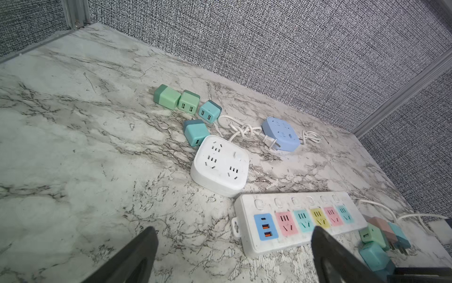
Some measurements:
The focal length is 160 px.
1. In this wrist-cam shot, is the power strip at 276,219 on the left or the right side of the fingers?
Right.
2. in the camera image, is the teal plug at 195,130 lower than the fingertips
No.
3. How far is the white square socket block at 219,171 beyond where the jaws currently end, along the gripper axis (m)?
0.147 metres.
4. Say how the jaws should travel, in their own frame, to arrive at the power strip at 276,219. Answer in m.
Right: 0.071 metres, down: 0.121 metres, forward: 0.108 metres.
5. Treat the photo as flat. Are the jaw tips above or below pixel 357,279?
Above.
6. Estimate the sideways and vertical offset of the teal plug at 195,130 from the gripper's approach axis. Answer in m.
Left: 0.068 metres, down: 0.026 metres.
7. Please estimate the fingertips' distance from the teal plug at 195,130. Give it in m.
0.229 metres.
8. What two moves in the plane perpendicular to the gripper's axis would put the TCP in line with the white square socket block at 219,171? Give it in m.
Left: 0.019 metres, down: 0.064 metres.
